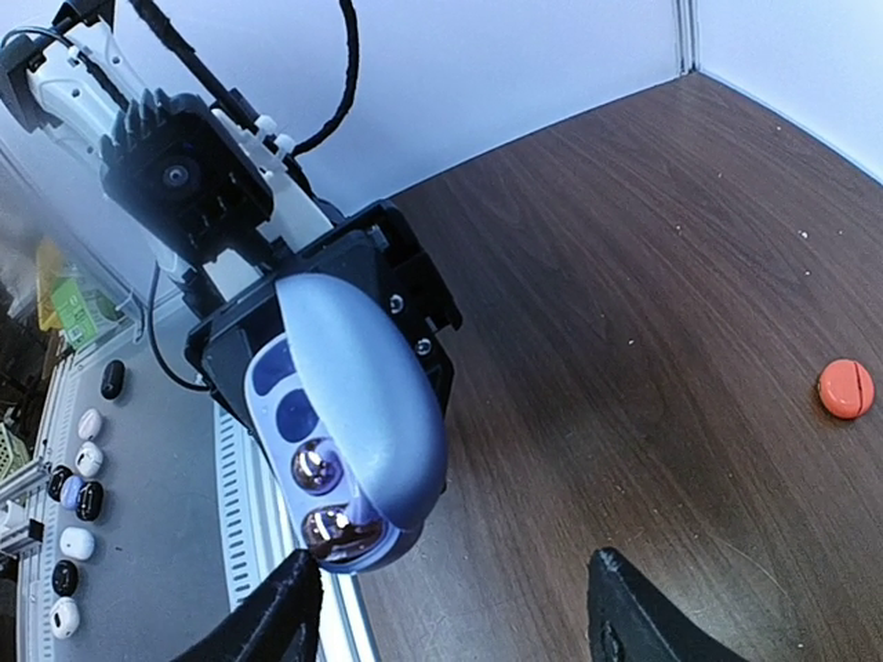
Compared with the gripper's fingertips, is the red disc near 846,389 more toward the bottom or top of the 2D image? Top.
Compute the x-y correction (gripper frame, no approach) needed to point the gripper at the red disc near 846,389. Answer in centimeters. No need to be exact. 31 cm right, 7 cm down.
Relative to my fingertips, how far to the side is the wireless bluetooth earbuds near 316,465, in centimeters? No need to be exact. 3 cm left.
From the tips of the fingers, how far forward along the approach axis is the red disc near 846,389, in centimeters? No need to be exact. 17 cm.
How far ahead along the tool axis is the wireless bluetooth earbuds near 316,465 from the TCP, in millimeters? 15 mm.
